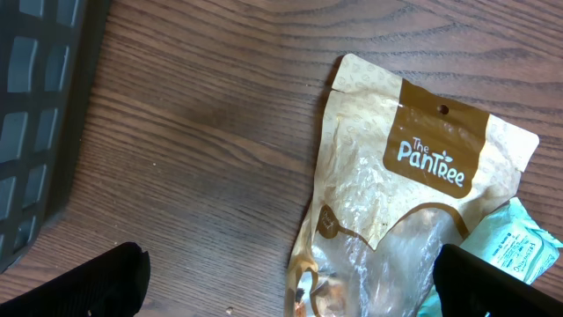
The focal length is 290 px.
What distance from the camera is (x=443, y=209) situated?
7.65 inches

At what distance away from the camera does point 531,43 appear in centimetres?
19.1

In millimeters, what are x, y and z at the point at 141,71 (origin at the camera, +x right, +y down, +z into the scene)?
(-102, -64, 206)

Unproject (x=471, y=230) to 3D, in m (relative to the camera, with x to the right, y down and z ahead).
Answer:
(0.135, 0.050, 0.202)

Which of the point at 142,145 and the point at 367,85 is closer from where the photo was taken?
the point at 367,85

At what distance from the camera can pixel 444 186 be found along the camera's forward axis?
187mm

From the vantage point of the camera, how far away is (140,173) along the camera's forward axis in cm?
22.3

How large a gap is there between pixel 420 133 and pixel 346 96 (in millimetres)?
53

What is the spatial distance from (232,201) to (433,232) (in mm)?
148

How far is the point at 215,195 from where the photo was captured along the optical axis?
0.224m

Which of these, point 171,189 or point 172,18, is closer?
point 172,18

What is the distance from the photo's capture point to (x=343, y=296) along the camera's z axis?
20.3cm

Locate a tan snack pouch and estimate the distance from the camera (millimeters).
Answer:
(413, 202), 185 millimeters

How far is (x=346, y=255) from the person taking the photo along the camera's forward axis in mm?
187

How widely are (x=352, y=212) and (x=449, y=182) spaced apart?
0.225 feet

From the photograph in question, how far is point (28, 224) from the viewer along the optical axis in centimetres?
17.7

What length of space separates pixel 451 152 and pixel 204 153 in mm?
173

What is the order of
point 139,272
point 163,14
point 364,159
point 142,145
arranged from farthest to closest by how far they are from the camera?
point 142,145 > point 163,14 > point 364,159 > point 139,272
